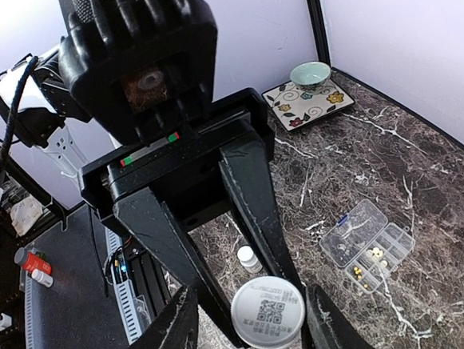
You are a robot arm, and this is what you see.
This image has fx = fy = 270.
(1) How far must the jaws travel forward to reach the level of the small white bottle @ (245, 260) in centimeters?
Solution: 26.2 cm
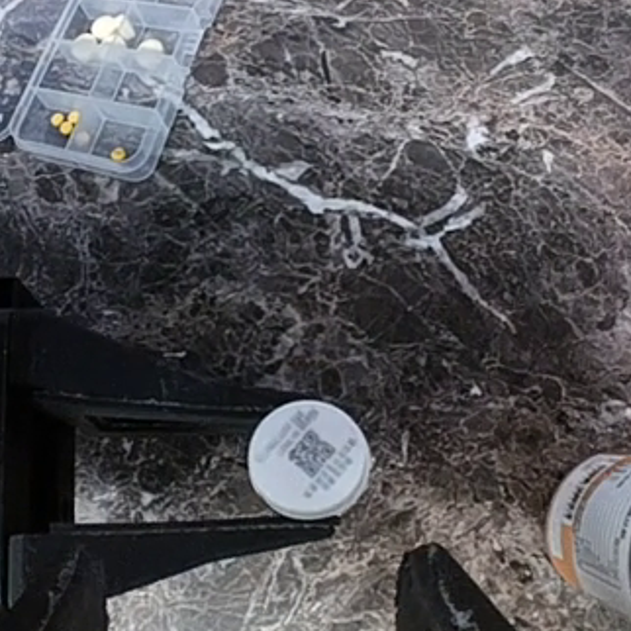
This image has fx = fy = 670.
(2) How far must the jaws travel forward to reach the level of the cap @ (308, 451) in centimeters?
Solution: 4.4 cm
